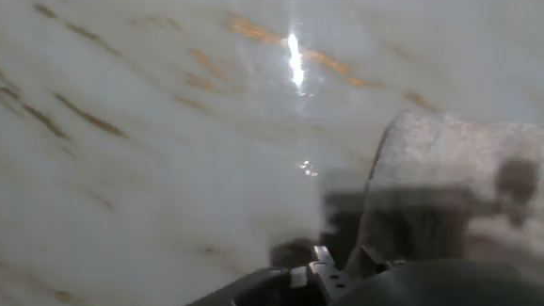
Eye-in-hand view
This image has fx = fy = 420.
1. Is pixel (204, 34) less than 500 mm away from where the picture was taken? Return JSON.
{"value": true}
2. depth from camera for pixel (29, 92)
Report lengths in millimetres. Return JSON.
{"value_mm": 357}
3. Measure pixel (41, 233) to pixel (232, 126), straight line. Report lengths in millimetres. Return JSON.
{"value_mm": 192}
